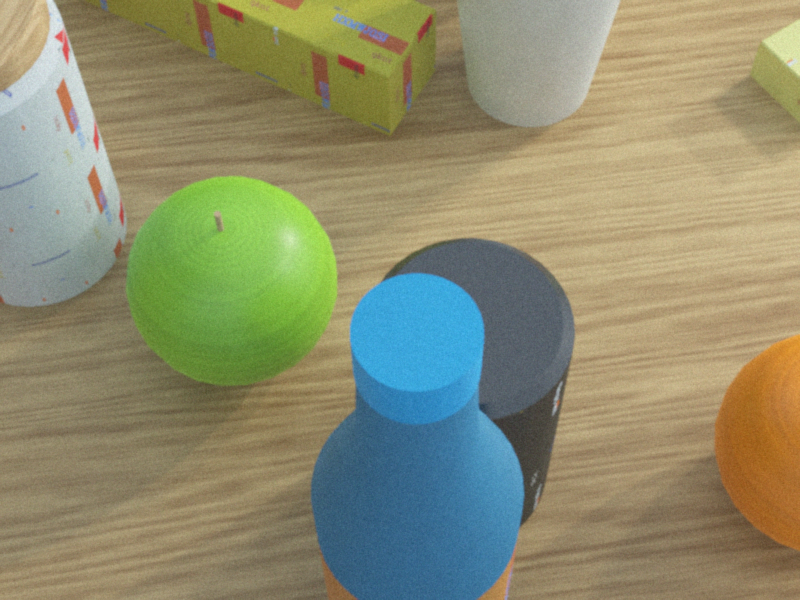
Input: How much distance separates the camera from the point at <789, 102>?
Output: 62.0 cm
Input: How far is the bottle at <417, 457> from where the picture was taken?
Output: 33.3 cm
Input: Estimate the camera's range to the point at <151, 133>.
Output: 62.4 cm
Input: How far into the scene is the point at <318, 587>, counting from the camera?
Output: 51.8 cm
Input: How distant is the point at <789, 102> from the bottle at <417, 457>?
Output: 35.7 cm
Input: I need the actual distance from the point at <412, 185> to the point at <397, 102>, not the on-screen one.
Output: 3.7 cm
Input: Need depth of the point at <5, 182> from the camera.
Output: 49.9 cm
